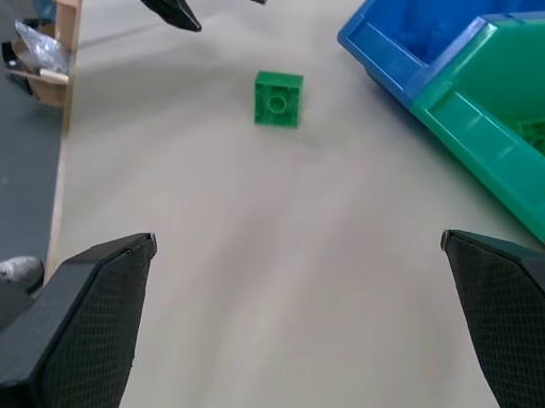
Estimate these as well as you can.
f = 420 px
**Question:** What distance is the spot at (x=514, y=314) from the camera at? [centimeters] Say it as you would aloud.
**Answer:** seven centimetres

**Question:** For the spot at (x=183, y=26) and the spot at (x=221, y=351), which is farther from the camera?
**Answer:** the spot at (x=183, y=26)

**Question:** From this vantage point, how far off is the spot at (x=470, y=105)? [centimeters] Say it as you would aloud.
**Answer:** twenty-four centimetres

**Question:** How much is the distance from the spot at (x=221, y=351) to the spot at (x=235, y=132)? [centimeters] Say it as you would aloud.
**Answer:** sixteen centimetres

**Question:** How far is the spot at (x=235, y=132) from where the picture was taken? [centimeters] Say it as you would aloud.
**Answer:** thirty centimetres

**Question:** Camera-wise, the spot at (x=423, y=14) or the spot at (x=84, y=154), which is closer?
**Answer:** the spot at (x=84, y=154)

